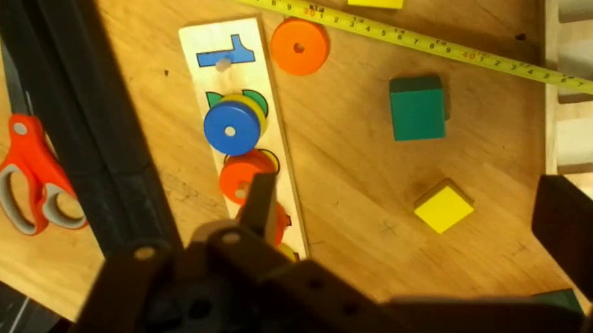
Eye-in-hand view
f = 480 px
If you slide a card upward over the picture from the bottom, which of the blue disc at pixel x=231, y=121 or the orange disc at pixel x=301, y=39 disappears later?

the orange disc

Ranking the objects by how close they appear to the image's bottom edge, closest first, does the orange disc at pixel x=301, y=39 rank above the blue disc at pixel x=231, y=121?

no

